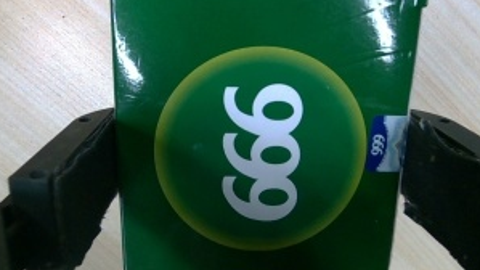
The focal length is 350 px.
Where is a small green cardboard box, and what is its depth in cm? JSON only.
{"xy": [262, 63], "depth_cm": 8.0}
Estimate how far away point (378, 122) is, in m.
0.082
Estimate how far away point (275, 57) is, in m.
0.079
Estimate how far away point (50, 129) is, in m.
0.165
